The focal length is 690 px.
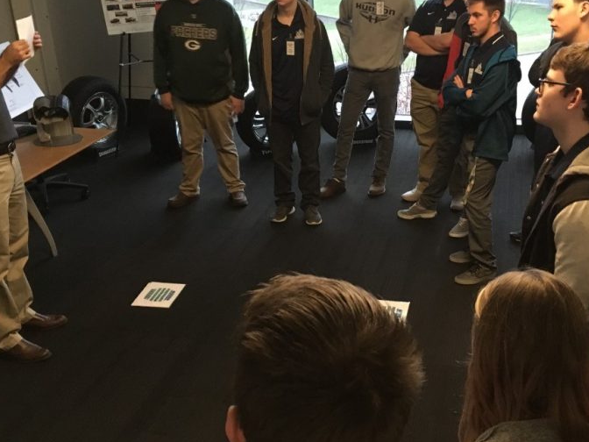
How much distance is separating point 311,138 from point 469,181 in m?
1.10

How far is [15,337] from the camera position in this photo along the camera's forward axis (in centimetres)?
320

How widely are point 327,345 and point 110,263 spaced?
3424 mm

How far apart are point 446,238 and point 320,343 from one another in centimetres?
345

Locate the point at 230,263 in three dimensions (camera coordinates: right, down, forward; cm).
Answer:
(-36, 25, 400)

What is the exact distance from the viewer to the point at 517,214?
174 inches

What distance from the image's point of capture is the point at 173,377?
120 inches

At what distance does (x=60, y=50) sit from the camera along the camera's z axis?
21.3 feet

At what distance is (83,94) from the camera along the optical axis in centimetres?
537

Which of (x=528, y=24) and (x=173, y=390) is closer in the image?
(x=173, y=390)

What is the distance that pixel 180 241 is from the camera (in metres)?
4.30

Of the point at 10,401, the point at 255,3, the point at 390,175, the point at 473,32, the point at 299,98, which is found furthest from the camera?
the point at 255,3

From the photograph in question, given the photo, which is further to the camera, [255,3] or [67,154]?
[255,3]

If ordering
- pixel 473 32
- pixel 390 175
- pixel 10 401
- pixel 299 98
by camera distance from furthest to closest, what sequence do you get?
pixel 390 175 > pixel 299 98 > pixel 473 32 > pixel 10 401

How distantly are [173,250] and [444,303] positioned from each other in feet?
5.50

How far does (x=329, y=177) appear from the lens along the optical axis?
16.9 feet

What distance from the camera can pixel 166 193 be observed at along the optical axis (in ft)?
16.6

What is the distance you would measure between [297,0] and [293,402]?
12.1ft

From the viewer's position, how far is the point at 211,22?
449 centimetres

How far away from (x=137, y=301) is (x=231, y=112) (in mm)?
1554

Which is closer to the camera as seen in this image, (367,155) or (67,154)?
(67,154)

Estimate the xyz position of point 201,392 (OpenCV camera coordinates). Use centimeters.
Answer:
(-39, 72, 293)

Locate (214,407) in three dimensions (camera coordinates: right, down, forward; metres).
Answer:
(-0.33, 0.76, 2.84)
